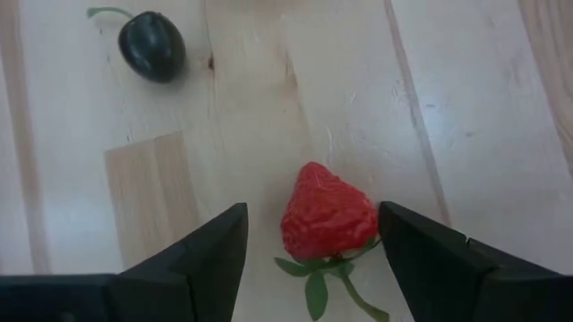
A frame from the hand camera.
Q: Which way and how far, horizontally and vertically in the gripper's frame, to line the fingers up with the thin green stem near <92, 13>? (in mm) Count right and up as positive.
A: [-99, 73]
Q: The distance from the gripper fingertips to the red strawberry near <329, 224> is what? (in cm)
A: 2.5
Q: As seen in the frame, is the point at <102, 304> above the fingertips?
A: no
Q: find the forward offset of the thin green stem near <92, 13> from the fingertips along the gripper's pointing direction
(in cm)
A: 5.1
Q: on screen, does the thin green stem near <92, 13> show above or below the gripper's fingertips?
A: above
